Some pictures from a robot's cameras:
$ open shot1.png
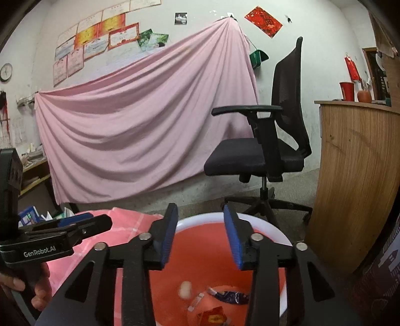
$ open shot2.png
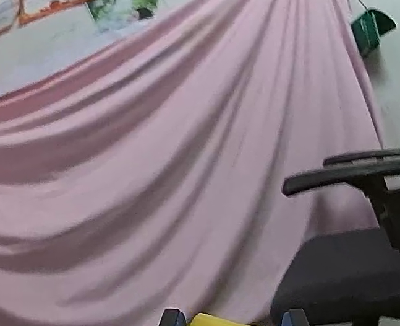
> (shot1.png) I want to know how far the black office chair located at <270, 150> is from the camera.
45.2 cm
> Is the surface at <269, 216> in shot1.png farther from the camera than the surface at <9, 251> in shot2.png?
No
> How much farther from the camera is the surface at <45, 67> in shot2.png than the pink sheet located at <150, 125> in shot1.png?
17.6 cm
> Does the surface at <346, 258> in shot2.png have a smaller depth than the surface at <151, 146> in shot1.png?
Yes
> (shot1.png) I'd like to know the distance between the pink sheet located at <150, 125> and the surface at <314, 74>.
167.2 cm
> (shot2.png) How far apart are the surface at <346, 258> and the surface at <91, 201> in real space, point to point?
70.6 cm
